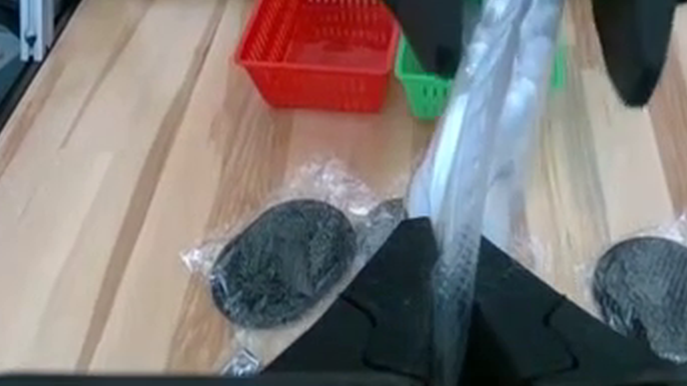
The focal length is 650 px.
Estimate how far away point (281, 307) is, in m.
0.388
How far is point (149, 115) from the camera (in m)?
0.506
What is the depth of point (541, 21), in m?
0.119
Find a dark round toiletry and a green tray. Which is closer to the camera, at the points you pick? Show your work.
Dark round toiletry: pixel (283, 265), depth ≈ 40.3 cm
Green tray: pixel (421, 101), depth ≈ 46.5 cm
Comparison: 40.3 < 46.5
Closer: dark round toiletry
